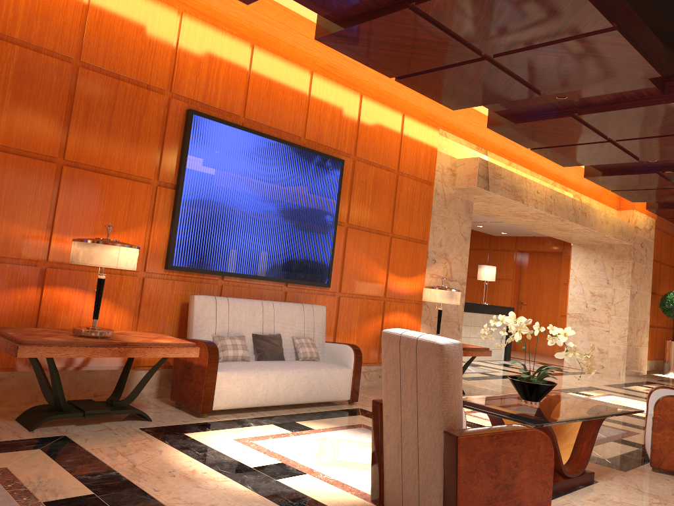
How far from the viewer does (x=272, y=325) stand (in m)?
5.61

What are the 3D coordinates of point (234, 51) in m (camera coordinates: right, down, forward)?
(-0.99, -1.73, 5.64)

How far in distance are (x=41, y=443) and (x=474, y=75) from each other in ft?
15.2

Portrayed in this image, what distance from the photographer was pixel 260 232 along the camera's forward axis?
5.81 metres

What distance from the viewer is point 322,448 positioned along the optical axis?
4.14 m

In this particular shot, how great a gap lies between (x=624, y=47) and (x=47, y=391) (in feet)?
16.6

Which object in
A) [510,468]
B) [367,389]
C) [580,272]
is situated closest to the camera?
[510,468]

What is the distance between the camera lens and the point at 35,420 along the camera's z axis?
12.6ft

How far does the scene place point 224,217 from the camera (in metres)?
5.51

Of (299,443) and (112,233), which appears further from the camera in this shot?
(112,233)

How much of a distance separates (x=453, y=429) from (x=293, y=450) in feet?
5.78

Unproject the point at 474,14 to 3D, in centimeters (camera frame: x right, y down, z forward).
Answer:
(104, -162, 438)

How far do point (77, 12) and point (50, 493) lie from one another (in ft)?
11.6

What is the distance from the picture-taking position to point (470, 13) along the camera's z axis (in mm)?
4377

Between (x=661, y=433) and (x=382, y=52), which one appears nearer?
(x=661, y=433)

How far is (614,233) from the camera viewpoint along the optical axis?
11.6 meters

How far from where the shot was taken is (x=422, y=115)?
25.5 feet

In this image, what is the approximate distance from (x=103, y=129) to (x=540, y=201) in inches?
275

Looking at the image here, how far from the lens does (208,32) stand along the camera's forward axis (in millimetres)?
5439

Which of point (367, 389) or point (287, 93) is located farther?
point (367, 389)

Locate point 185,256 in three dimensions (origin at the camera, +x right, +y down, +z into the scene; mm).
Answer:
(-1359, 241, 5223)

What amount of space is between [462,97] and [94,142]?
3679 millimetres

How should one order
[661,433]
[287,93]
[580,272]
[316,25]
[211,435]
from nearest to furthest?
[211,435]
[661,433]
[316,25]
[287,93]
[580,272]
